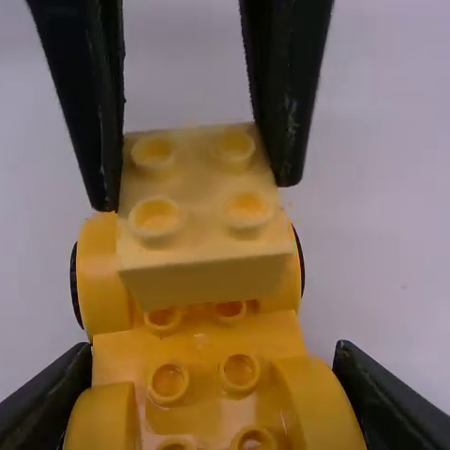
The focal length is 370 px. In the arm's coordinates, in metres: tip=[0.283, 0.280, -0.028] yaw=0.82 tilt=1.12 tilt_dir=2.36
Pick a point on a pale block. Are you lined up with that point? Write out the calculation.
Pale block: pixel (199, 211)
Spot straight below the gripper: (216, 364)
Error right in the picture ≈ -0.005 m
Error up in the picture ≈ 0.016 m
Picture right, in the arm's axes = (cos(yaw), sin(yaw)) = (cos(0.82), sin(0.82)) = (0.682, 0.731)
Picture up, in the arm's axes = (-sin(yaw), cos(yaw)) = (-0.731, 0.682)
Move = error right × picture right + error up × picture up = -0.005 × (0.682, 0.731) + 0.016 × (-0.731, 0.682) = (-0.015, 0.007) m
Target = tip + move = (0.283, 0.280) + (-0.015, 0.007) = (0.268, 0.287) m
Length of the move = √((-0.015)² + 0.007²) = 0.017 m
Lined up (within 0.02 m)? 0.017 < 0.02, so yes
